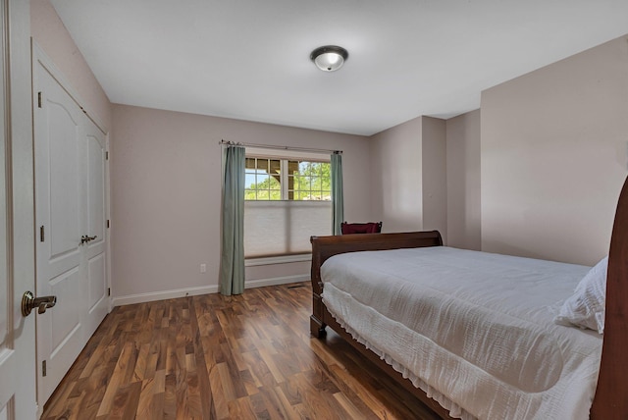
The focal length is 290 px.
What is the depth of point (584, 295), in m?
1.039
